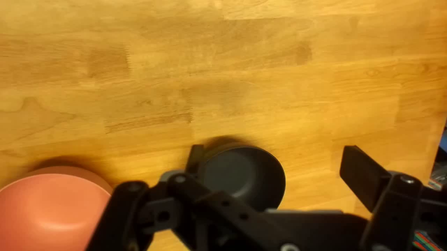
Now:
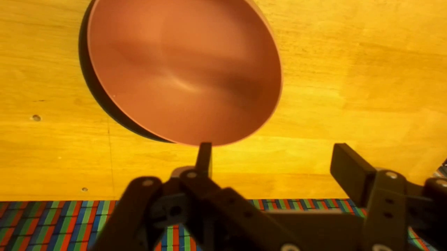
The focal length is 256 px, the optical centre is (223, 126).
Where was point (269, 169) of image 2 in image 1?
hidden
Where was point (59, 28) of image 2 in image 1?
hidden
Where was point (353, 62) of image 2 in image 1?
[334, 151]
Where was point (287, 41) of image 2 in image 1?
[289, 153]
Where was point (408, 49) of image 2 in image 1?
[364, 134]
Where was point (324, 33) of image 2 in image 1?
[310, 142]
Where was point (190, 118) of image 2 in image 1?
hidden
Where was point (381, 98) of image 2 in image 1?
hidden
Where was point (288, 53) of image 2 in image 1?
[292, 158]
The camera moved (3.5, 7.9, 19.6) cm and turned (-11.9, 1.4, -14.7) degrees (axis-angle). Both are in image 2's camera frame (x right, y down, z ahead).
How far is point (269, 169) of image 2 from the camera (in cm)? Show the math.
Match in image 1: hidden, so can't triangulate
Depth by eye ~ 42.7 cm
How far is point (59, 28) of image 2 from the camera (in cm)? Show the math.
Match in image 1: hidden, so can't triangulate
Depth by eye ~ 25.5 cm
